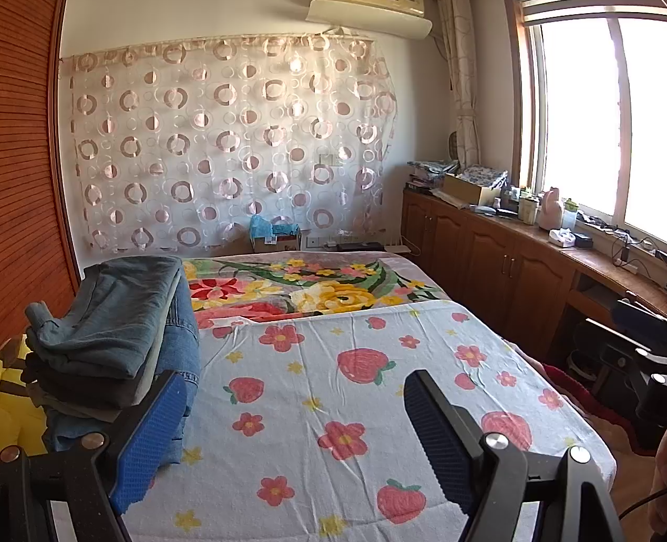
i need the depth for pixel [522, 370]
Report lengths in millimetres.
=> 411 mm
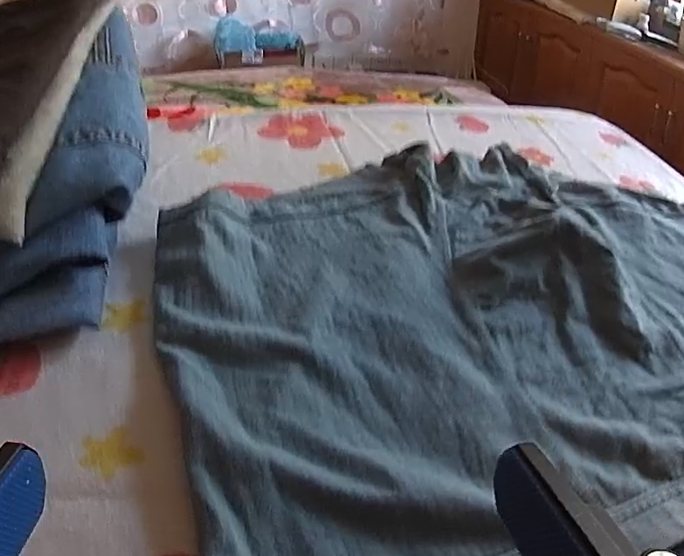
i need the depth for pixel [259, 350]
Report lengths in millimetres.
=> 215 mm
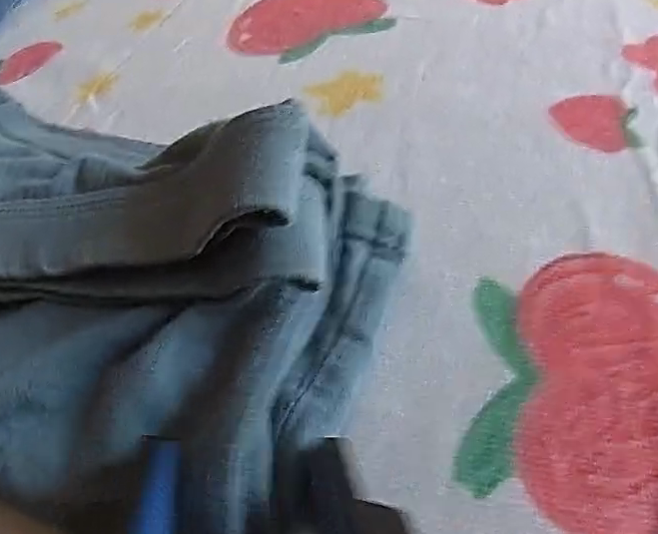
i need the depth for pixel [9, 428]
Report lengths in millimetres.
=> 132 mm
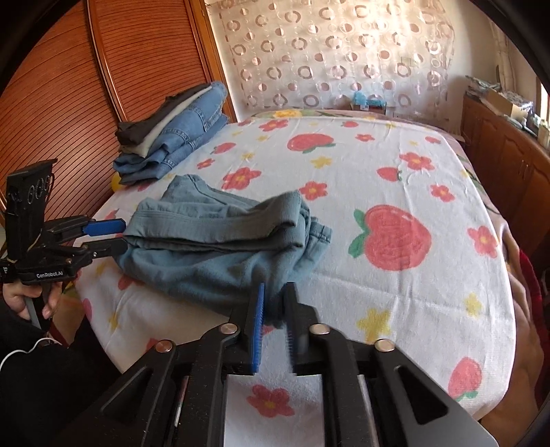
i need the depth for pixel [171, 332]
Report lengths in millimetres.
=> 161 mm
